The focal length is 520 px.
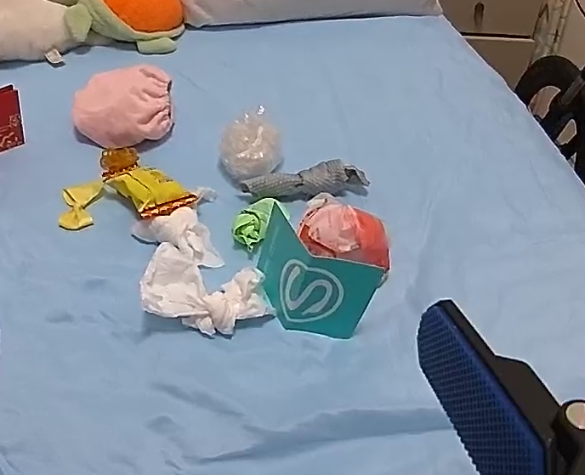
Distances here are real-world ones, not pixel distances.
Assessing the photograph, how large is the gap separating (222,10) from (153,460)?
26.90 inches

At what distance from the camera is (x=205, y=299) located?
0.430 meters

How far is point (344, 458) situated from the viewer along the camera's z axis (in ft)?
1.236

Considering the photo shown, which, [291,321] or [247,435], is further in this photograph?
[291,321]

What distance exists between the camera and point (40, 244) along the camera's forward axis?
478 mm

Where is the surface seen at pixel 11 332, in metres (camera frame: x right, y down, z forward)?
(-0.240, 0.091, 0.407)

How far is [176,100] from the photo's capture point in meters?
0.665

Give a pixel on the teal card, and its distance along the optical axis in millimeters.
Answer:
(320,291), 421 millimeters

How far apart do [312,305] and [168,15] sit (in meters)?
0.547

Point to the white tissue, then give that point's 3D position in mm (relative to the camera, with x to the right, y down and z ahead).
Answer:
(188, 291), at (-86, 46, 434)

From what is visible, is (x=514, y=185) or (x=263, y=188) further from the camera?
(x=514, y=185)

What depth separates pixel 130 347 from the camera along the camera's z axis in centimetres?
42.0

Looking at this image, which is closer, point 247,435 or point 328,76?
point 247,435

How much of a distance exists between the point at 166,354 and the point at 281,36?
0.587 m

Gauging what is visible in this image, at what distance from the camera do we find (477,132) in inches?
26.92

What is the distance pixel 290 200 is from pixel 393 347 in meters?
0.198

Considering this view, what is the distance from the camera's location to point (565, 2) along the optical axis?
125.7cm

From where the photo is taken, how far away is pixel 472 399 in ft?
0.322

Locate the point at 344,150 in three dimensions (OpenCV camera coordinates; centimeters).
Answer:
(6.4, -10.3, 62.6)
